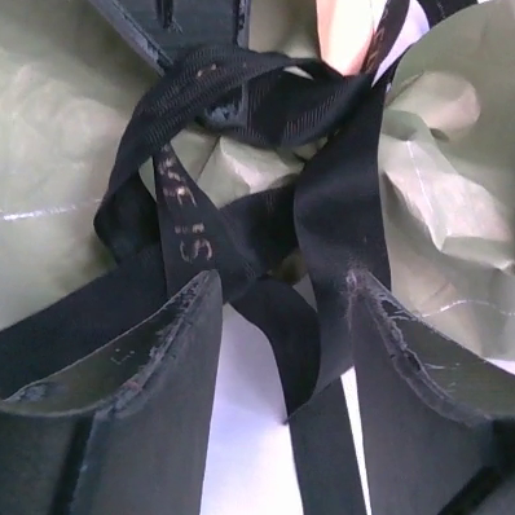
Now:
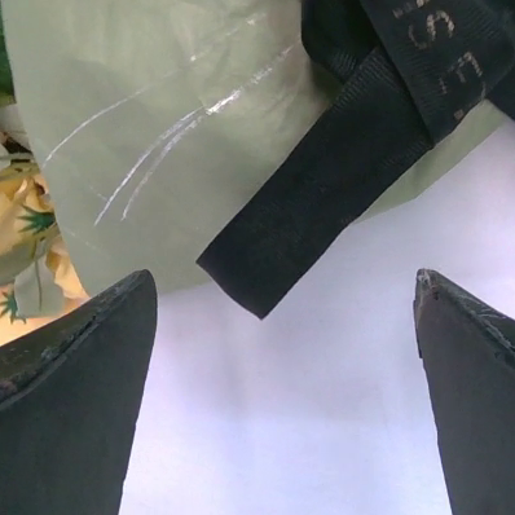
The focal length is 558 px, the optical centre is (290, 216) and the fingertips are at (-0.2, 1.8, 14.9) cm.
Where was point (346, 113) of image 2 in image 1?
[114, 277]
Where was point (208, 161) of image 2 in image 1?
out of view
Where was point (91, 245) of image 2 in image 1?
out of view
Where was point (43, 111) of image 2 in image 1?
out of view
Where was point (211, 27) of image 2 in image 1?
[42, 156]
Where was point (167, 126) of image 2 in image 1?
out of view
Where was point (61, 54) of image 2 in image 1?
out of view
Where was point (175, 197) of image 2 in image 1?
out of view
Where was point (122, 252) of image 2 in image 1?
out of view
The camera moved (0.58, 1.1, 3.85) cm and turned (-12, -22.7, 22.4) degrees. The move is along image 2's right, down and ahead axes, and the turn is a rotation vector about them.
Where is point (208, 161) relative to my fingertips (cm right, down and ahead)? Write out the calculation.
Match in image 1: out of view, so can't triangulate
Estimated depth ≈ 16.8 cm
Right of the camera = (x - centre x) * depth / focal length = (208 - 290) * 16.8 / 558 = -2.5 cm
Down from the camera = (y - centre y) * depth / focal length = (161 - 216) * 16.8 / 558 = -1.7 cm
From the fingertips = (right, down, depth) - fingertips = (-2.5, -1.7, 16.8) - (-0.2, 1.8, 14.9) = (-2.3, -3.5, 1.9) cm
Between the fingers? no
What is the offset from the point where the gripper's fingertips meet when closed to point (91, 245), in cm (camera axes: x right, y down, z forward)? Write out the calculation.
Match in image 1: out of view, so can't triangulate
Estimated depth ≈ 21.2 cm
Right of the camera = (x - centre x) * depth / focal length = (91 - 290) * 21.2 / 558 = -7.6 cm
Down from the camera = (y - centre y) * depth / focal length = (245 - 216) * 21.2 / 558 = 1.1 cm
From the fingertips = (right, down, depth) - fingertips = (-7.6, 1.1, 21.2) - (-0.2, 1.8, 14.9) = (-7.4, -0.7, 6.3) cm
Between the fingers? no
